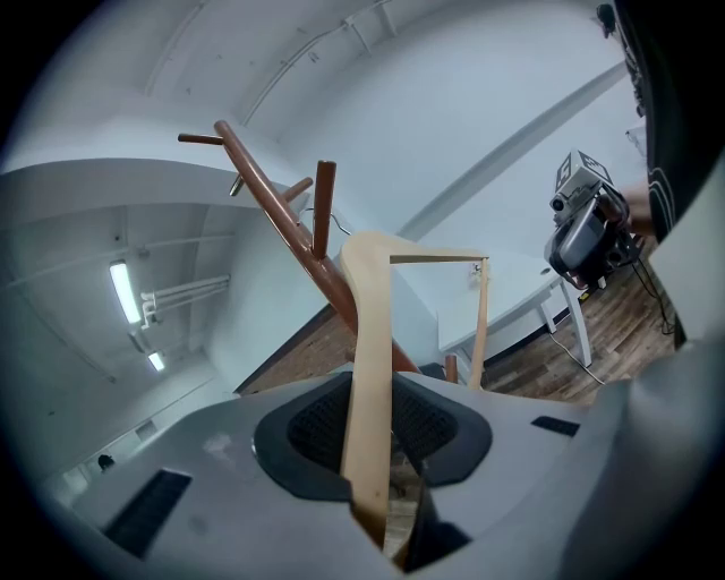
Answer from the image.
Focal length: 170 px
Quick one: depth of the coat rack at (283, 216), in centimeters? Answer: 19.2 centimeters
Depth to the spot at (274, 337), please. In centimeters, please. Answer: 212.8 centimeters
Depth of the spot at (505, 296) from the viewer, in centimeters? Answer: 78.8 centimeters
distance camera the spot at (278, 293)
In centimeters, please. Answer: 188.0 centimeters
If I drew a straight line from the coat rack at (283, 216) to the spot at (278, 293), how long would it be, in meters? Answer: 1.927 meters
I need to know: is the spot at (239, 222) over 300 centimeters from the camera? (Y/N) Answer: N
